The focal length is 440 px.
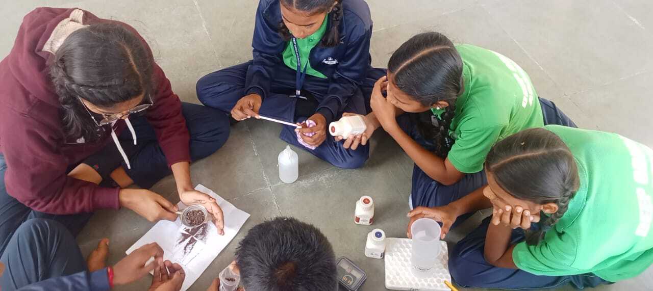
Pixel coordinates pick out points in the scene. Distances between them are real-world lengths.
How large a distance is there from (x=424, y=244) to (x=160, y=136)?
1.09m

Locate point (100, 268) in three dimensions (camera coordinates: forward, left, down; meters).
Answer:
(1.59, 0.82, 0.45)

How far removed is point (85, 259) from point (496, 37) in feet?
7.46

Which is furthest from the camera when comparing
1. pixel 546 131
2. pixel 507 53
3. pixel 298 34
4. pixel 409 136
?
pixel 507 53

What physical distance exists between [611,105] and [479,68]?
1.18 meters

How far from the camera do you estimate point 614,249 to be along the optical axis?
48.5 inches

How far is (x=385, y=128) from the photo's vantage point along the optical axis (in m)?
1.74

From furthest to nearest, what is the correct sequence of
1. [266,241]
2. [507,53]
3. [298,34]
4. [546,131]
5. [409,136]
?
[507,53] > [409,136] > [298,34] > [546,131] > [266,241]

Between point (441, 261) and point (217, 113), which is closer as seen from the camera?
point (441, 261)

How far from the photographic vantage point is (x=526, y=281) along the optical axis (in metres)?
1.59

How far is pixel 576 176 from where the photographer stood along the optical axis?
3.82 ft

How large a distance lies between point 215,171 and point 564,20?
216cm

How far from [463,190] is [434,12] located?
1.26 metres

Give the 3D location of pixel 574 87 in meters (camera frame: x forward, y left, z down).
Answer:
(2.27, -1.28, -0.30)

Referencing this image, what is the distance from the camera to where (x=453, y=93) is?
1.39 meters

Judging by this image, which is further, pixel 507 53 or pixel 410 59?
pixel 507 53

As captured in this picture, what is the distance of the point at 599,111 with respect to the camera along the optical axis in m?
2.19

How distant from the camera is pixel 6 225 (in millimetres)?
1506

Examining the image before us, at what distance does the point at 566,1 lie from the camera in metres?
2.65

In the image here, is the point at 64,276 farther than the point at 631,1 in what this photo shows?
No

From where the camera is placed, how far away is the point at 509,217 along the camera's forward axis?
4.21ft

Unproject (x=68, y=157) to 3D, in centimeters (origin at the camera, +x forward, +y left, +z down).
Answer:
(154, 91, 4)

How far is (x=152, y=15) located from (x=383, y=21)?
1.29 metres
